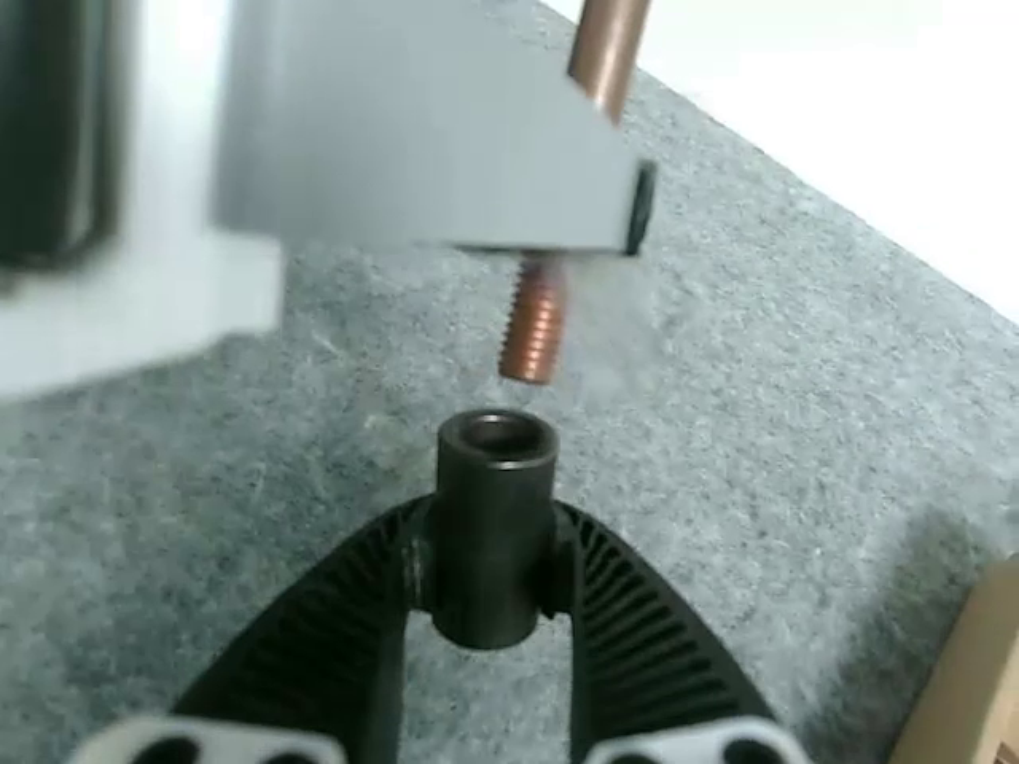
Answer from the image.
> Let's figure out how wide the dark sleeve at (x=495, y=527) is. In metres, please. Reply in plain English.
In reality, the dark sleeve at (x=495, y=527) is 0.021 metres wide.
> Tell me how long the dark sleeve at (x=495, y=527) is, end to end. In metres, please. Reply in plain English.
At full length, the dark sleeve at (x=495, y=527) measures close to 0.038 metres.
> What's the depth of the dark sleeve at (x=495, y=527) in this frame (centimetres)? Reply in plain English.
From the lens, the dark sleeve at (x=495, y=527) is about 10.7 centimetres away.
